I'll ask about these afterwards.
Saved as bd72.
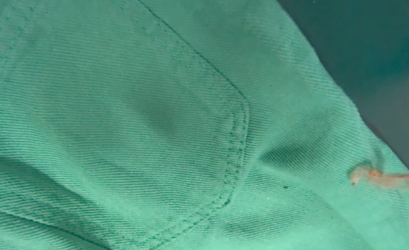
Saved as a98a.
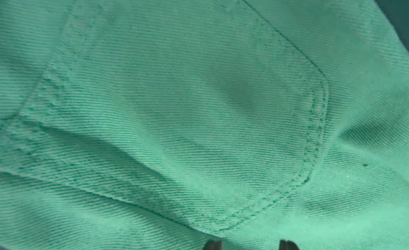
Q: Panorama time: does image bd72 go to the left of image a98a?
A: no
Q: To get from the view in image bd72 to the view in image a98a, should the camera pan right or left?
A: left
